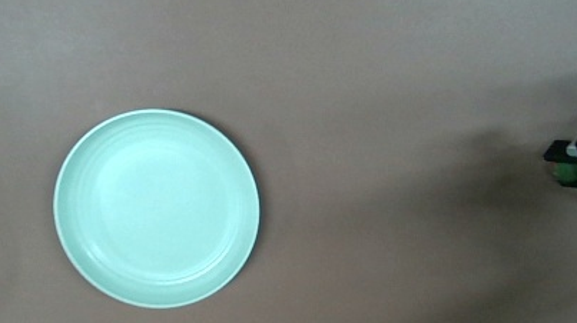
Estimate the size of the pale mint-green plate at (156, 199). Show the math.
Actual size ≈ 19.7 cm
Edges: (55, 208), (258, 208)
Apparent size = 258 - 55 = 203 px
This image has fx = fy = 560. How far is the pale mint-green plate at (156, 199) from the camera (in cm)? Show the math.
Distance = focal length × actual size / apparent size = 560 × 19.7 / 203 = 54.3 cm
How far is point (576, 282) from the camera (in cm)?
59.2
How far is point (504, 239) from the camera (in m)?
0.576
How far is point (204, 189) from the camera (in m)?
0.550
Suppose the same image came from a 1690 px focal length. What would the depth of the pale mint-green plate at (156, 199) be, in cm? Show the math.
Distance = focal length × actual size / apparent size = 1690 × 19.7 / 203 = 164.0 cm
